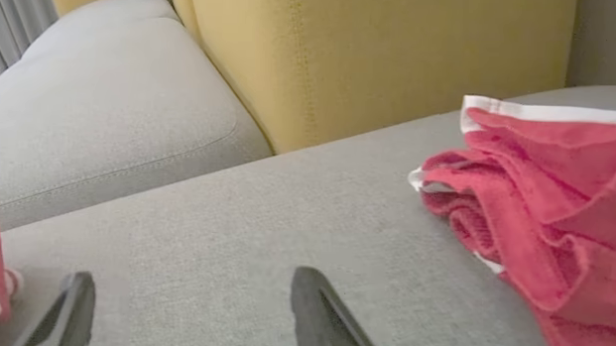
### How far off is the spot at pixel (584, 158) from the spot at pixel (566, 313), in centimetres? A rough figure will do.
6cm

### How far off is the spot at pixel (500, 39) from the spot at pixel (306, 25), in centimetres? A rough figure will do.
19cm

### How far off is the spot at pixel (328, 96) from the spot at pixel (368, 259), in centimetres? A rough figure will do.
31cm

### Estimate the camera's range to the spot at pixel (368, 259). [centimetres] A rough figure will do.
26cm

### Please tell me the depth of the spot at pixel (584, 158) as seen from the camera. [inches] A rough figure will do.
8in

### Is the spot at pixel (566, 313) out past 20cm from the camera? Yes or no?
no

